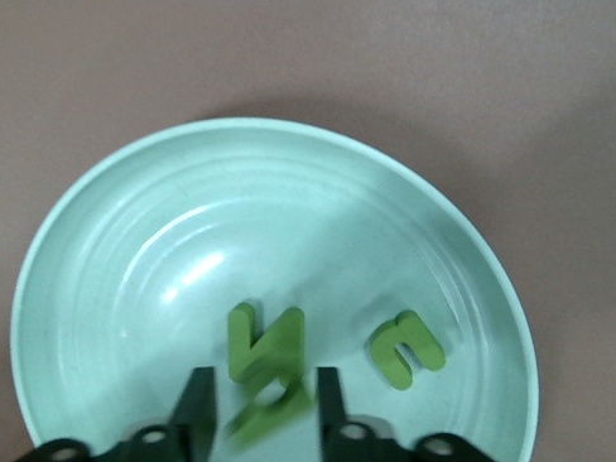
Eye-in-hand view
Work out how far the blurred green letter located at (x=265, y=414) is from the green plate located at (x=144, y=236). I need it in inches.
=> 3.4 inches
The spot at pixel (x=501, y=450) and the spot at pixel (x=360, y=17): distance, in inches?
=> 6.7 inches
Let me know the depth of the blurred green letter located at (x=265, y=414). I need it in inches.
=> 7.7 inches
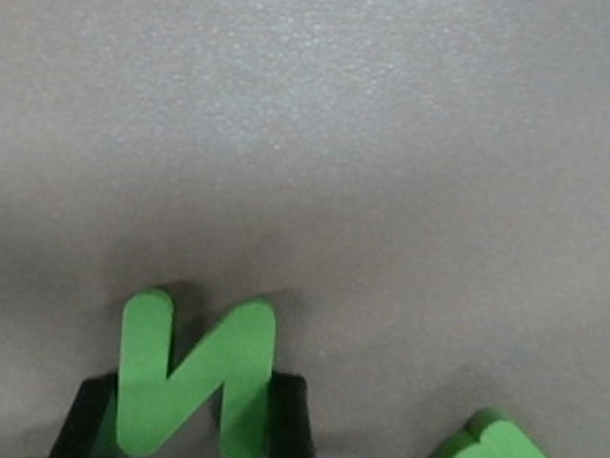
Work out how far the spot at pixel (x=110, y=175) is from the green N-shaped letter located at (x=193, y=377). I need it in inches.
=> 1.6 inches
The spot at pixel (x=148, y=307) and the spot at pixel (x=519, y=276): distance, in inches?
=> 2.9 inches
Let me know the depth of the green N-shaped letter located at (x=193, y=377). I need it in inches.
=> 6.0 inches
